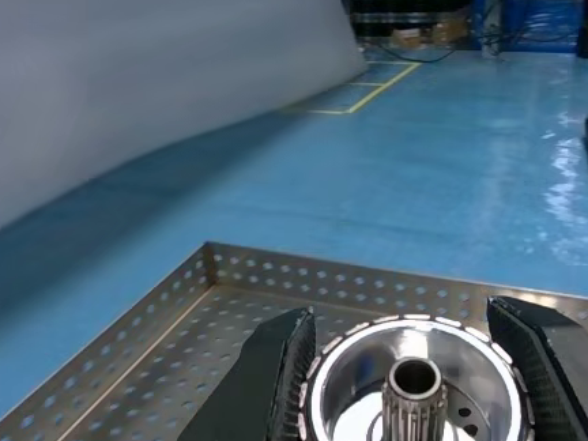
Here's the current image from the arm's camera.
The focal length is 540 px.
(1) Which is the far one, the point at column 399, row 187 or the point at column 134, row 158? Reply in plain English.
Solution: Of the point at column 399, row 187 and the point at column 134, row 158, the one farther from the camera is the point at column 134, row 158.
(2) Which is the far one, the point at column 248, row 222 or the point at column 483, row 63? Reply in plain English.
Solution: Of the point at column 248, row 222 and the point at column 483, row 63, the one farther from the camera is the point at column 483, row 63.
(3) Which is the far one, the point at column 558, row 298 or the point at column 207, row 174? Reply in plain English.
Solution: Of the point at column 558, row 298 and the point at column 207, row 174, the one farther from the camera is the point at column 207, row 174.
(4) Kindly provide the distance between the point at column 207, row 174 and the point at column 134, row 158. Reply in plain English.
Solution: The direct distance between the point at column 207, row 174 and the point at column 134, row 158 works out to 13 cm.
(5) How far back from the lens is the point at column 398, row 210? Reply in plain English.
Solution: The photo places the point at column 398, row 210 at a depth of 51 cm.
